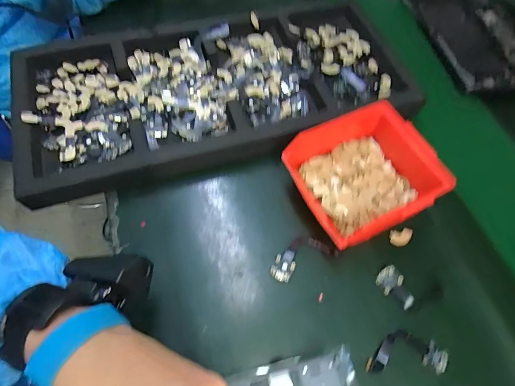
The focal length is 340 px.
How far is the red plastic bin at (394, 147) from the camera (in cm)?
36.9
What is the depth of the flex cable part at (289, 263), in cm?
35.6
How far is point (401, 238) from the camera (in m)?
0.369
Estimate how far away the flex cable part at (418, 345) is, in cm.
31.7
